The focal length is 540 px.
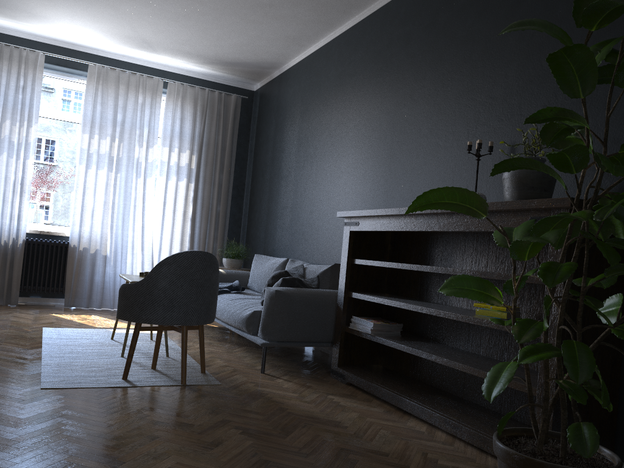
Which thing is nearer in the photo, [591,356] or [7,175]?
[591,356]

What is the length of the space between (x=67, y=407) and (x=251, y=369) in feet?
4.66

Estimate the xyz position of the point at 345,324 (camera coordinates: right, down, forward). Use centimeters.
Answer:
(24, 58, 383)

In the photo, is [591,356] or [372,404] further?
[372,404]

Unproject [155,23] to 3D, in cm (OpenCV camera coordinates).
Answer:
(-157, -219, 539)

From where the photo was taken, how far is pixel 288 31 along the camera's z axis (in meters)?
5.28

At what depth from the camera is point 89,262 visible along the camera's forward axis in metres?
6.14

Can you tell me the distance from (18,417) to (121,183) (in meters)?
4.25

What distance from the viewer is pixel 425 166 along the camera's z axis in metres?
3.76

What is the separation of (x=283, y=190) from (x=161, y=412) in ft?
11.9

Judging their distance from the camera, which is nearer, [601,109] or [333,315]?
[601,109]

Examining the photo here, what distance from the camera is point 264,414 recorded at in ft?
9.22

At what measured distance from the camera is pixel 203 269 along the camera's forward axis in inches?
128

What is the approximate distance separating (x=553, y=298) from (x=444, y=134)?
207 centimetres

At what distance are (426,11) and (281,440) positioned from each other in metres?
3.11

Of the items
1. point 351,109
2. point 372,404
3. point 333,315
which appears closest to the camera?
point 372,404

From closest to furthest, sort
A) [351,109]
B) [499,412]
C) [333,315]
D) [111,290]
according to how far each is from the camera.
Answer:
[499,412], [333,315], [351,109], [111,290]

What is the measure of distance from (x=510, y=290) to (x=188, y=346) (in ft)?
10.2

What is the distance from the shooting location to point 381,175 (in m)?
4.24

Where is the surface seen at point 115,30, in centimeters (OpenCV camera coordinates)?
(-206, -223, 568)

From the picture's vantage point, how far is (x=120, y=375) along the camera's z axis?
10.8 ft

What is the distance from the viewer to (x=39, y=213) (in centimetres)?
608

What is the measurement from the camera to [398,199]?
13.2 ft
